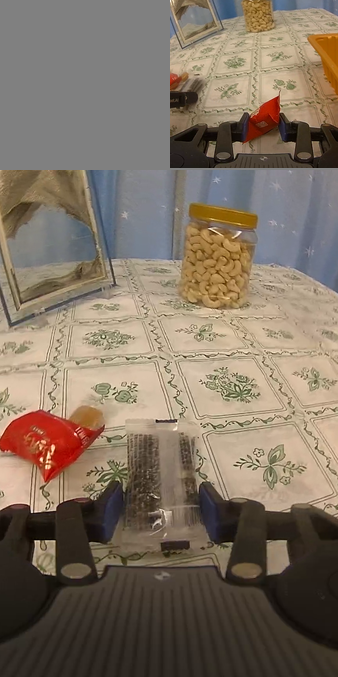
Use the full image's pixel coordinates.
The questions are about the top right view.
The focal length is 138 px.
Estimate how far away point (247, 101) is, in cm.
21.2
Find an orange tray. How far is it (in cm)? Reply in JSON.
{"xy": [333, 73], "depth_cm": 14.1}
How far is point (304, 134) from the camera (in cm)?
7.6
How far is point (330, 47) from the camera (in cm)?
21.6
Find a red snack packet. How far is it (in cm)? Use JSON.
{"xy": [264, 119], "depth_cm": 12.5}
